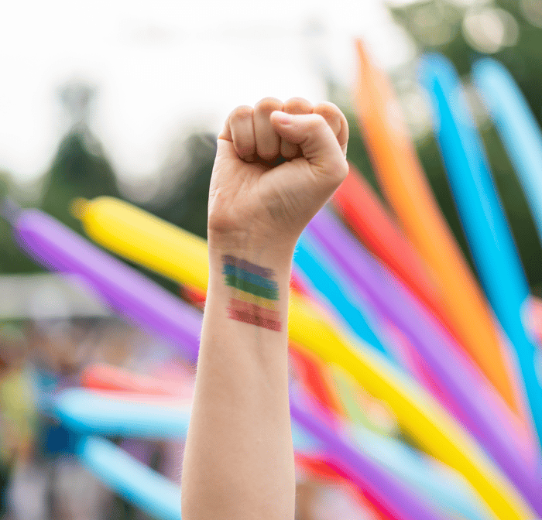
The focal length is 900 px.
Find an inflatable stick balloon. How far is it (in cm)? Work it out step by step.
Pixel: (341, 355)
Edges: (96, 200), (526, 507)
Apparent size = √((526 − 96)² + (507 − 200)²) = 528 px
Actual size ≈ 73.8 cm
Distance from the camera = focal length × actual size ÷ apparent size = 900 × 73.8 ÷ 528 = 125.8 cm
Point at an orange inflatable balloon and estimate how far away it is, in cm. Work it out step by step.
Pixel: (430, 226)
Edges: (358, 40), (523, 415)
Apparent size = √((523 − 358)² + (415 − 40)²) = 410 px
Actual size ≈ 64.7 cm
Distance from the camera = focal length × actual size ÷ apparent size = 900 × 64.7 ÷ 410 = 142.0 cm
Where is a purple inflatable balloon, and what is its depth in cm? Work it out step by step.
Pixel: (110, 279)
Edges: (12, 217), (198, 338)
Apparent size = √((198 − 12)² + (338 − 217)²) = 222 px
Actual size ≈ 33.7 cm
Distance from the camera = focal length × actual size ÷ apparent size = 900 × 33.7 ÷ 222 = 136.6 cm
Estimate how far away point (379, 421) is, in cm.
185.4
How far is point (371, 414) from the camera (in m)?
1.86
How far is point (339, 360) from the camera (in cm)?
125.7
